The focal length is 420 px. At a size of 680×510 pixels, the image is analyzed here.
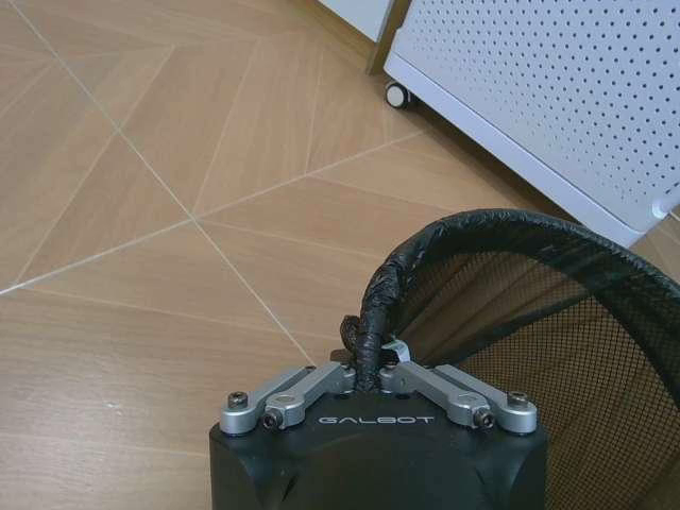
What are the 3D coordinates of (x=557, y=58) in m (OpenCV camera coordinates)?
(0.318, -0.298, 0.612)

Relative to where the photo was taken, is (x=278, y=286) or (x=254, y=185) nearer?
(x=278, y=286)

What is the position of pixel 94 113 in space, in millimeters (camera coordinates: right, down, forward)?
(-364, -218, 613)

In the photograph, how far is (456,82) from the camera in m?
0.736

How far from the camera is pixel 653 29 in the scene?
525 millimetres

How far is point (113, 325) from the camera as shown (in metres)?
0.427

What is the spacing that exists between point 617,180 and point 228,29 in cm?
78.8

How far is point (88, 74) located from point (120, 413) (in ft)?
1.832

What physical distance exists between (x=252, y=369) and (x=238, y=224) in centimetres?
20.4

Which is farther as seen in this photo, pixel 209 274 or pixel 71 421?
pixel 209 274

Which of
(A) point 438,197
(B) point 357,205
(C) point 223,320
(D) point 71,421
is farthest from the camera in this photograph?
(A) point 438,197

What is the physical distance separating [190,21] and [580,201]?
0.819 metres

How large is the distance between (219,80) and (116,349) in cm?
53.4

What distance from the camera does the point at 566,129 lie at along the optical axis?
0.641 metres

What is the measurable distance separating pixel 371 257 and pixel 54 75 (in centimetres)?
56.0

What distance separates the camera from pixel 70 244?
471 mm

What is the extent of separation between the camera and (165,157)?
596 millimetres

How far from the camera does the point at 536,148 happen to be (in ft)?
2.250

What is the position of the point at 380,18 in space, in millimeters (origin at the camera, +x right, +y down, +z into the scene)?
(77, -476, 817)

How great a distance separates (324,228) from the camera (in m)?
0.595

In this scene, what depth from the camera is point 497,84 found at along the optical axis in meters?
0.687

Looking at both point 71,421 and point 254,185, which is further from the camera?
point 254,185

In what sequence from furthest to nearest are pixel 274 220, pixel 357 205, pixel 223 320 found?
1. pixel 357 205
2. pixel 274 220
3. pixel 223 320
